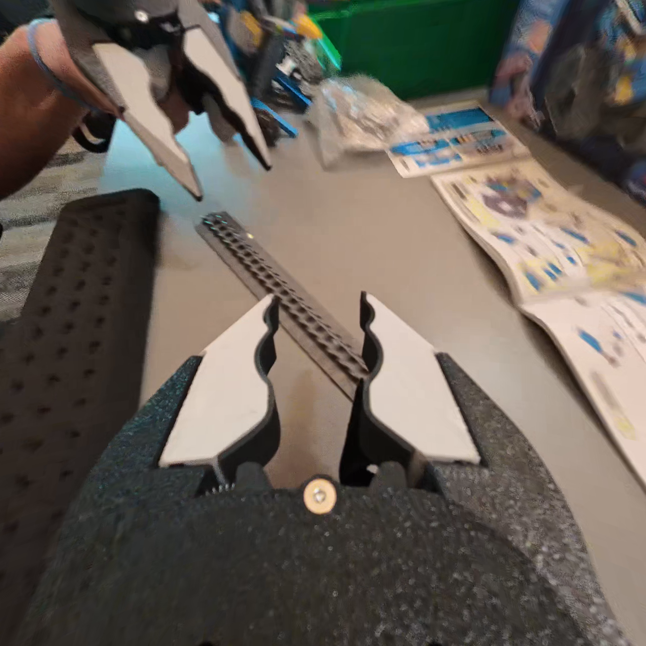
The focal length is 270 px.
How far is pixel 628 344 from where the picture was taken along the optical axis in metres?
0.199

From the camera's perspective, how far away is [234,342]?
0.322ft

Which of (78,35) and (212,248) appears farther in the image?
(212,248)

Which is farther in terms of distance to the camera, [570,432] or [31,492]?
[570,432]

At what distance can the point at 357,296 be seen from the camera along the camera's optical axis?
244 millimetres

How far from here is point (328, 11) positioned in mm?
446

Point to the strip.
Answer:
(279, 290)

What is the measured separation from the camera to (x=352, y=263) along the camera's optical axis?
263 mm

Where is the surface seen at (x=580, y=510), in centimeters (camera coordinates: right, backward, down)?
(15.5, -16.3, 11.3)

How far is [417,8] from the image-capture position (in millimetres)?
316

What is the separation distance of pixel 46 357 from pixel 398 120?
0.405m

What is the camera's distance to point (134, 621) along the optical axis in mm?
38

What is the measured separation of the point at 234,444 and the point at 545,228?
32.2 cm

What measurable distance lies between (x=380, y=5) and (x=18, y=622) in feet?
1.888

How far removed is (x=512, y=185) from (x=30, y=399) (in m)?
0.476

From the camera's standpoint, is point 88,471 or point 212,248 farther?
point 212,248

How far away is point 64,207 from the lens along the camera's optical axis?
287mm

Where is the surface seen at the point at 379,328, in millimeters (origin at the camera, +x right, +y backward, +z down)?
(22, -105, 2)
